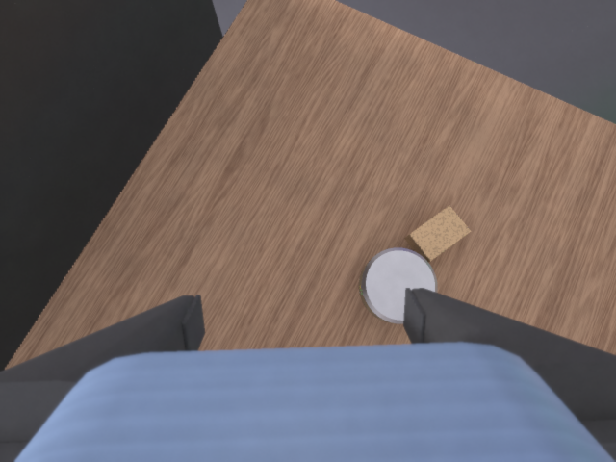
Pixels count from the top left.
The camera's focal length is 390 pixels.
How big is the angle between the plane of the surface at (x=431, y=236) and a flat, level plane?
~0 deg
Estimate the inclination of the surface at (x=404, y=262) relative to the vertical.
~90 deg
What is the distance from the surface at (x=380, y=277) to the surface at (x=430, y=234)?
~8.1 cm
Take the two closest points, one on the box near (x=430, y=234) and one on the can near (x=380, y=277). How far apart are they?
~0.5 cm
